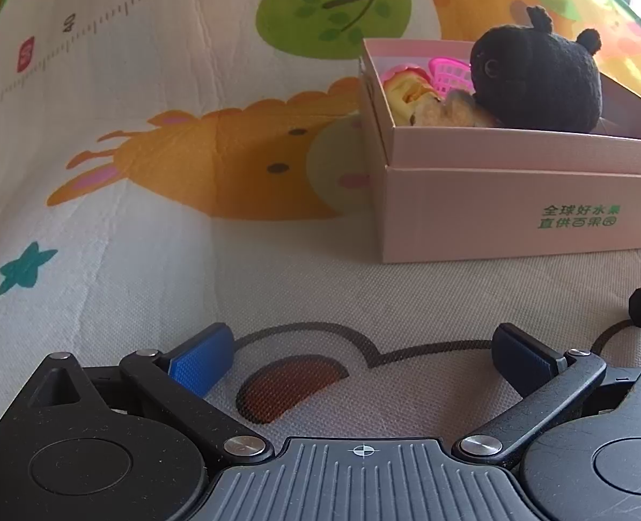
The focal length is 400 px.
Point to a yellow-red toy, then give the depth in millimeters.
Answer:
(407, 92), 236 millimeters

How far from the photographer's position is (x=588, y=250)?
17.8 centimetres

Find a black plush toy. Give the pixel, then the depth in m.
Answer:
[538, 84], 0.177 m

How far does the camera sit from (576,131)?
0.608 ft

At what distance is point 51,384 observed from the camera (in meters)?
0.08

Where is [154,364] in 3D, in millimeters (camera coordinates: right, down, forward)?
(-42, 27, 93)

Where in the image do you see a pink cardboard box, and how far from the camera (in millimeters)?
[538,221], 166 millimeters

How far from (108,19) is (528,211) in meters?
0.49

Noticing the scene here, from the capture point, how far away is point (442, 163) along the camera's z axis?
0.496 ft

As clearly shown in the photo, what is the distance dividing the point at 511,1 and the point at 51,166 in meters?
0.49

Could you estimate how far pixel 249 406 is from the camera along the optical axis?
5.42 inches

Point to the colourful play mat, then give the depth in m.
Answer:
(146, 157), 0.276 m

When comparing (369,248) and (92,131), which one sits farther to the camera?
(92,131)

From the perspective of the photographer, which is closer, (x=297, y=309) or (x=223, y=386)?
(x=223, y=386)

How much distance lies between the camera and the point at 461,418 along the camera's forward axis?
0.13 meters

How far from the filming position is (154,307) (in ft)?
0.56

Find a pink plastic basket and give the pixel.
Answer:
[449,71]

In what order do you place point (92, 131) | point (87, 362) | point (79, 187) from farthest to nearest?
1. point (92, 131)
2. point (79, 187)
3. point (87, 362)

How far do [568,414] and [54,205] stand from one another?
0.970 feet

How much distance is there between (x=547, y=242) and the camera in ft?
0.57

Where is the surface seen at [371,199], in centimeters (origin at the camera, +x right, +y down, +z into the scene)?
(2.9, -3.5, 22.8)

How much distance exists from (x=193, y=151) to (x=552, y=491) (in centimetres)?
29.7
